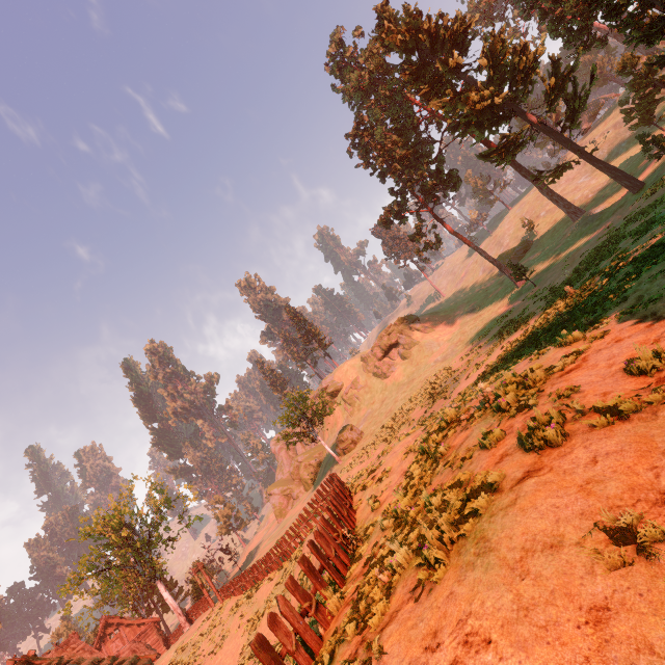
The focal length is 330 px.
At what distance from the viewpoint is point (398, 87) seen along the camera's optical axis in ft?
134

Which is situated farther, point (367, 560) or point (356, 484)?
point (356, 484)

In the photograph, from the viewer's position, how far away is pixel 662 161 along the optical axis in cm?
2945

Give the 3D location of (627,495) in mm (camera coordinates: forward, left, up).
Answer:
(3994, -3539, -1953)

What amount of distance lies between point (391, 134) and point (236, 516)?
231 feet

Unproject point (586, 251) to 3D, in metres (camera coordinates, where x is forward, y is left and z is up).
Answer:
(28.17, -21.53, 6.82)

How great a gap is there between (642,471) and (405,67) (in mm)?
43475

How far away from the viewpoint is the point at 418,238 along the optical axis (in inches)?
1750

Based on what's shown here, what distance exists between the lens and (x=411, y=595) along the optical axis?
4.96 metres

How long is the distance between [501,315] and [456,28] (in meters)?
28.7

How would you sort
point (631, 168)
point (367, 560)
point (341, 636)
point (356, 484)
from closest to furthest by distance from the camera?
point (341, 636) → point (367, 560) → point (356, 484) → point (631, 168)

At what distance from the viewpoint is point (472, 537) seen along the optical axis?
475 centimetres

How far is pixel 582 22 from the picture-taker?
3086 cm

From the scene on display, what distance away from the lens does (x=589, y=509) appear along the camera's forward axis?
4.03 m

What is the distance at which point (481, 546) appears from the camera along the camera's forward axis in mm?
4457

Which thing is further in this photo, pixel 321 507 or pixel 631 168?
pixel 631 168

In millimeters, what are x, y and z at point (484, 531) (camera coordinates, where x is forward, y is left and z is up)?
(4672, -2139, -2796)

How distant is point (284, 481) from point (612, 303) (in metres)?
53.6

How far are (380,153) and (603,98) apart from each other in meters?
53.5

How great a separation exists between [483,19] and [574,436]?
8682cm

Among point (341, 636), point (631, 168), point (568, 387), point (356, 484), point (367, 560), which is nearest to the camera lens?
point (341, 636)

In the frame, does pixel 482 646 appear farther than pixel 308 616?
No

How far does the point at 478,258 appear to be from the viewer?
240ft
